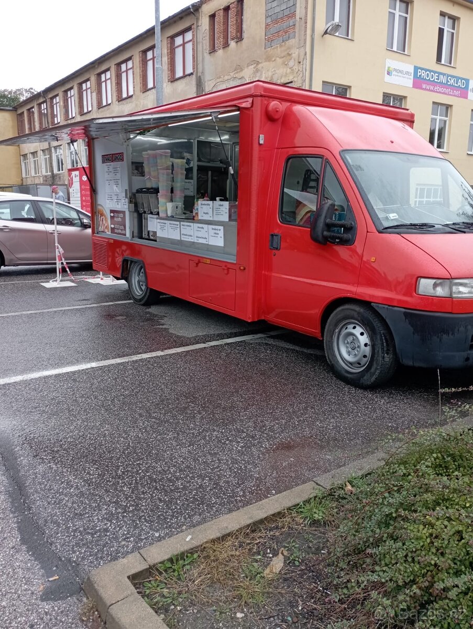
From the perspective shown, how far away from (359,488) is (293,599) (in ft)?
2.81

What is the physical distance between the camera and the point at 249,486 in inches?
134

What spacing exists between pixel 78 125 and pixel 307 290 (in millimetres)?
4052

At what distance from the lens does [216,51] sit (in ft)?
68.5

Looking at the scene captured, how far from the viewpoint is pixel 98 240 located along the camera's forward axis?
9578 millimetres

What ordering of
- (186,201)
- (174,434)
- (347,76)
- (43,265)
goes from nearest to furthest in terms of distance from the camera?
(174,434) → (186,201) → (43,265) → (347,76)

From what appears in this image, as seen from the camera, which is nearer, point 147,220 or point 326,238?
point 326,238

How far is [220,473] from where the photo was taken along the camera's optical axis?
3564 millimetres

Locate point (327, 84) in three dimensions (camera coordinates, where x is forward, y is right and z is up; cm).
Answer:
(1828, 313, 794)

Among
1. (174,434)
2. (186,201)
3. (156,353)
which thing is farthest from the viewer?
(186,201)

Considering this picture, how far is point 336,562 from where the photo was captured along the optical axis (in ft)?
7.95

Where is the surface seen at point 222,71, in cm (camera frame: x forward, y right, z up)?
(2072, -53, 954)

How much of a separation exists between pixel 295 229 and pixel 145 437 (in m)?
2.73

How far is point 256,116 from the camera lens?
18.7 ft

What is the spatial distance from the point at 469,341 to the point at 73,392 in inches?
142

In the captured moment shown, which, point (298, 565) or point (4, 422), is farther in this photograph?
point (4, 422)

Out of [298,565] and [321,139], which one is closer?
[298,565]

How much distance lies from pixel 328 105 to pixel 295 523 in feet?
16.1

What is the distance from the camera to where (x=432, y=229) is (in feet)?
15.8

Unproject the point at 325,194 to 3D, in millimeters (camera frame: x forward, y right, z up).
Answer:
(5312, 890, 1203)

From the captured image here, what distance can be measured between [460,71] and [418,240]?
836 inches

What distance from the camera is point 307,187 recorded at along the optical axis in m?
5.49

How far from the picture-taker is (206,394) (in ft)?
16.4
